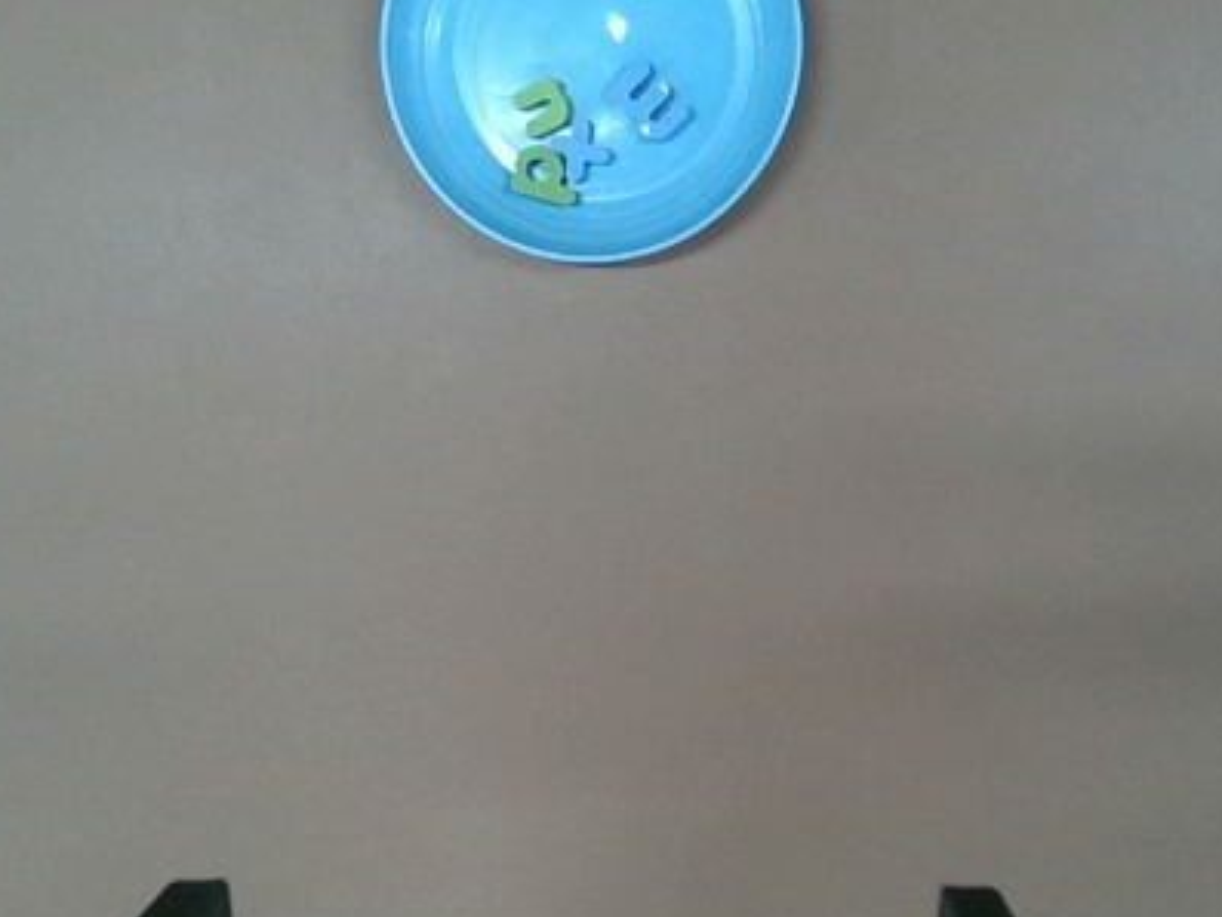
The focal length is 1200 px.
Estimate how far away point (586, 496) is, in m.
0.615
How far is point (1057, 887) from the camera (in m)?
0.636
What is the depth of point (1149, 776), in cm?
62.4
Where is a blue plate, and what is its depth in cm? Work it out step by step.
Location: (592, 10)
Opposite edges: (383, 43), (801, 43)
Span in the image = 801 - 383 = 418 px
Real span ≈ 19.7 cm
Depth = focal length * real span / span in the image = 1200 * 19.7 / 418 = 56.6 cm
